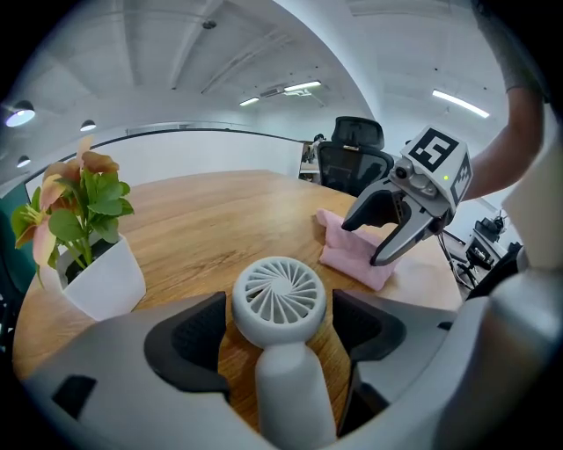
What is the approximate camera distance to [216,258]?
16.0 cm

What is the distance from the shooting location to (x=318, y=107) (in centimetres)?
341.2

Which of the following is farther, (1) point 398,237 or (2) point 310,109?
(2) point 310,109

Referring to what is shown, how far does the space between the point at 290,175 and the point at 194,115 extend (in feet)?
19.196

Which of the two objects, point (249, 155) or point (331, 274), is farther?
point (249, 155)

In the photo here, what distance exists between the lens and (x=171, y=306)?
62 mm

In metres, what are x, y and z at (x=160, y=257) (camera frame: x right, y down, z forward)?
(-0.162, 0.040, 0.143)

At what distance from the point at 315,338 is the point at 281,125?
18.995 ft

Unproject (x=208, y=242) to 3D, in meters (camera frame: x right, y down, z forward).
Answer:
(-0.106, 0.022, 0.184)

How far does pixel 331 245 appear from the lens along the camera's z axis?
0.199 metres

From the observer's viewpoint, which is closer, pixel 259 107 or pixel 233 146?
pixel 233 146

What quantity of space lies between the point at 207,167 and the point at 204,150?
0.298 ft

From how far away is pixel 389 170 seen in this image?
62.2 cm

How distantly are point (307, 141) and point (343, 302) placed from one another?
16.770 feet

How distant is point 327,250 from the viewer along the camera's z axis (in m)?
0.182

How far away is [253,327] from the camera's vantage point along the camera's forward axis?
75mm

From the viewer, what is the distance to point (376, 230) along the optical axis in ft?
0.909

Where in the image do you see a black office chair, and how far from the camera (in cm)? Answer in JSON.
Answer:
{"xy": [352, 145], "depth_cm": 66.7}
